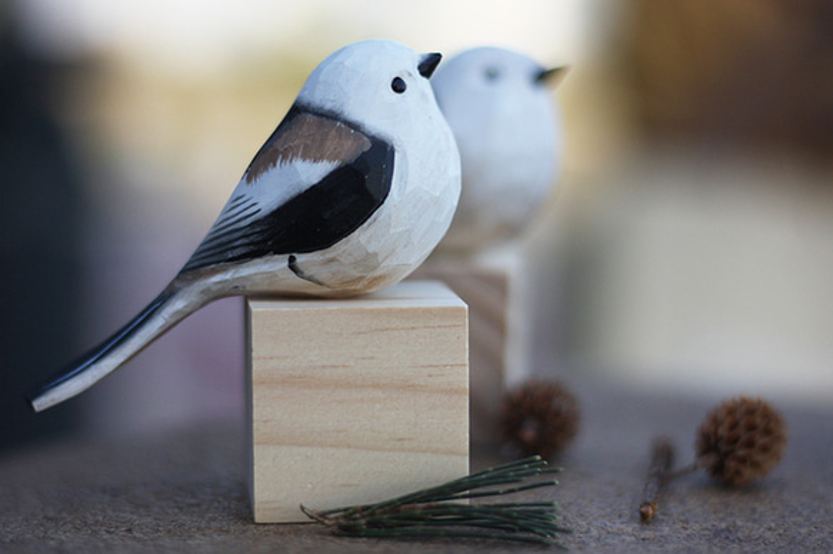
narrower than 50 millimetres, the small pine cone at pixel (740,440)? Yes
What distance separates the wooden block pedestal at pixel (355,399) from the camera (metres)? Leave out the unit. 0.283
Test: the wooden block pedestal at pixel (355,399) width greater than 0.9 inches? Yes
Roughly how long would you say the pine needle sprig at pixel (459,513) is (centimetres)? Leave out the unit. 5.1
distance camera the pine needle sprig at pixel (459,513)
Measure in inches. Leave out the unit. 10.6
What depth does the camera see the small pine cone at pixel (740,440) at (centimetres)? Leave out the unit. 31.4
